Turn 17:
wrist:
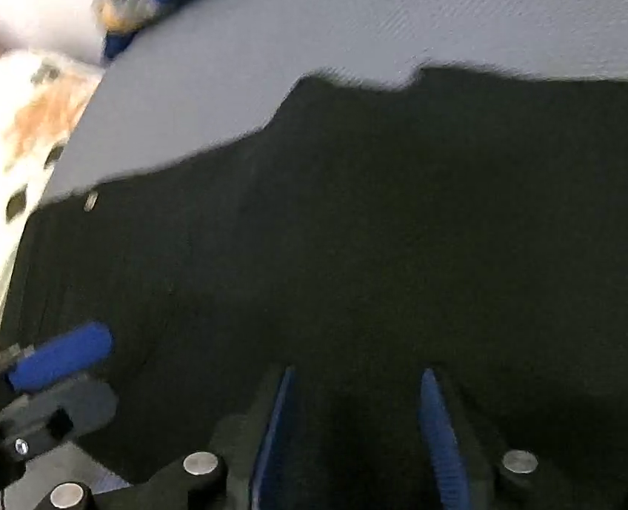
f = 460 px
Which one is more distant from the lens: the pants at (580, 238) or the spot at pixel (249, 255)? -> The spot at pixel (249, 255)
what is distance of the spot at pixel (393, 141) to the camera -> 19.4 cm
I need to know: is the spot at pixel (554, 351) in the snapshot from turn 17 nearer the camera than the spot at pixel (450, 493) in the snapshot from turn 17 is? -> No
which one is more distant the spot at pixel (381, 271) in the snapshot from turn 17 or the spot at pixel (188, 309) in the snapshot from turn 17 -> The spot at pixel (188, 309) in the snapshot from turn 17
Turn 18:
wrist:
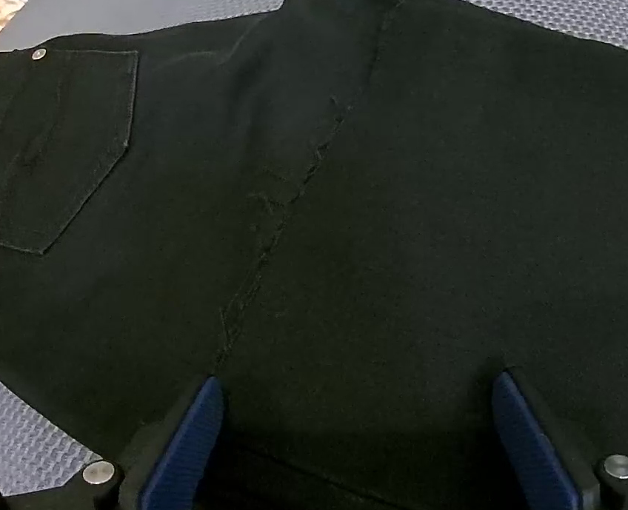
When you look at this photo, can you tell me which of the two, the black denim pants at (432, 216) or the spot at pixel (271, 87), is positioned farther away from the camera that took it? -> The spot at pixel (271, 87)
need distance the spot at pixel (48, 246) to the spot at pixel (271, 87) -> 12.0 cm
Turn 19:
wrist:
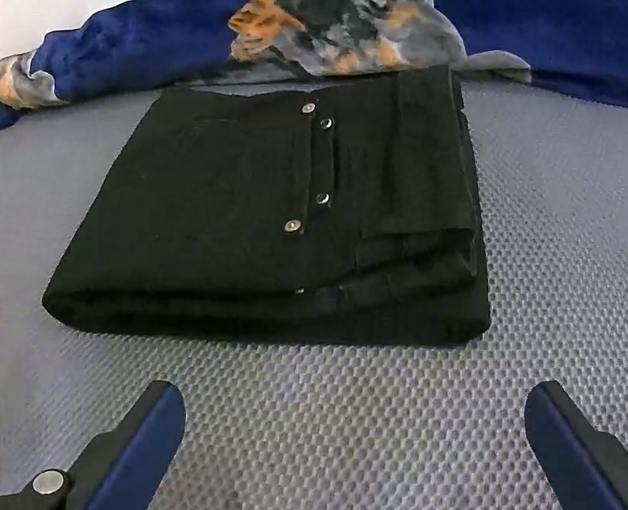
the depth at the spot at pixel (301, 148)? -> 29.2 cm
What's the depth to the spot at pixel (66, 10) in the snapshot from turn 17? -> 68.9 cm
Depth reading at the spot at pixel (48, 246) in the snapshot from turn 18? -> 18.0 cm
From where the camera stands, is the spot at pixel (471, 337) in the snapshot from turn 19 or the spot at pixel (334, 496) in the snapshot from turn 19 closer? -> The spot at pixel (334, 496) in the snapshot from turn 19
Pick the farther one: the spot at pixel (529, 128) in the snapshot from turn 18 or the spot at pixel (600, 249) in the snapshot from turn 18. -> The spot at pixel (529, 128) in the snapshot from turn 18
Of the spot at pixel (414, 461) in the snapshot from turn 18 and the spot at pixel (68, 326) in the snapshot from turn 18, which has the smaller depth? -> The spot at pixel (414, 461) in the snapshot from turn 18
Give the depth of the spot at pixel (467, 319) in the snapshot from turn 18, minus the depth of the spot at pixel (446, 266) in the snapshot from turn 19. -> -9.4 cm
